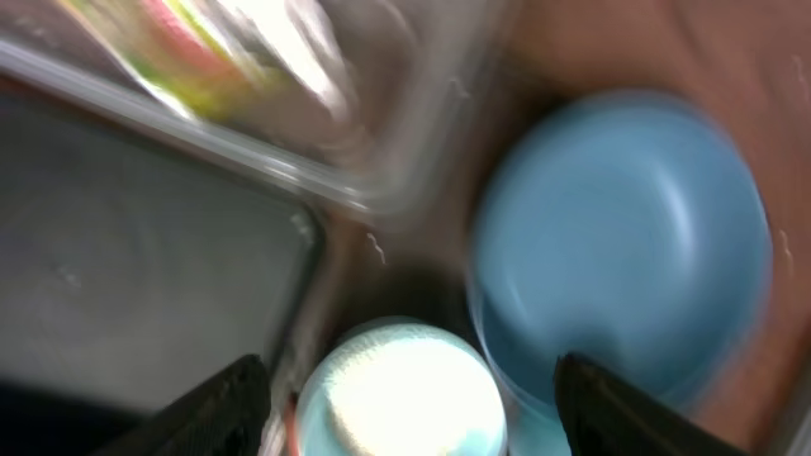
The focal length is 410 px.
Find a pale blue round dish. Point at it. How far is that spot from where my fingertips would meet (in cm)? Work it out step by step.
Where the fingertips would meet: at (404, 374), depth ≈ 9.5 cm
Pale blue round dish: at (621, 276), depth ≈ 30.2 cm
Ahead = object depth - fingertip depth = 30.2 - 9.5 = 20.7 cm
Right of the fingertips ≈ 15.8 cm
Down from the fingertips ≈ 0.2 cm
Total distance = sqrt(ahead^2 + right^2 + down^2) = sqrt(20.7^2 + 15.8^2 + 0.2^2) = 26.0 cm
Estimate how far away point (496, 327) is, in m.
0.28
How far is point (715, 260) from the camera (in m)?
0.28
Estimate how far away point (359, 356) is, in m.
0.23
